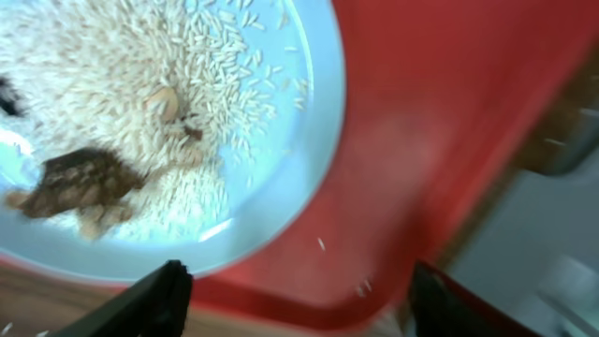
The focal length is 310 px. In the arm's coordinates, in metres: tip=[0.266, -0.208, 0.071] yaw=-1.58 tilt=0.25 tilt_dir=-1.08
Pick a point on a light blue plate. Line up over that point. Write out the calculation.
Light blue plate: at (298, 144)
Going straight down, the gripper lands at: (266, 183)
Error right in the image ≈ 0.018 m
Error up in the image ≈ 0.021 m
Image right, in the arm's axes = (cos(yaw), sin(yaw)) = (cos(-1.58), sin(-1.58)) = (-0.009, -1.000)
Image up, in the arm's axes = (-sin(yaw), cos(yaw)) = (1.000, -0.009)
Move = error right · image right + error up · image up = 0.018 · (-0.009, -1.000) + 0.021 · (1.000, -0.009) = (0.021, -0.018) m
Target = tip + move = (0.266, -0.208) + (0.021, -0.018) = (0.287, -0.226) m
Length of the move = √(0.021² + (-0.018)²) = 0.028 m
Lined up before the move (within 0.02 m)? 0.028 ≥ 0.02, so no
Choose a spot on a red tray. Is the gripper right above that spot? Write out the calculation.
Red tray: at (460, 64)
Going straight down, the gripper lands at: (266, 183)
Error right in the image ≈ 0.119 m
Error up in the image ≈ 0.063 m
Image right, in the arm's axes = (cos(yaw), sin(yaw)) = (cos(-1.58), sin(-1.58)) = (-0.009, -1.000)
Image up, in the arm's axes = (-sin(yaw), cos(yaw)) = (1.000, -0.009)
Move = error right · image right + error up · image up = 0.119 · (-0.009, -1.000) + 0.063 · (1.000, -0.009) = (0.062, -0.120) m
Target = tip + move = (0.266, -0.208) + (0.062, -0.120) = (0.328, -0.328) m
Length of the move = √(0.062² + (-0.120)²) = 0.135 m
Lined up (within 0.02 m)? 0.135 ≥ 0.02, so no
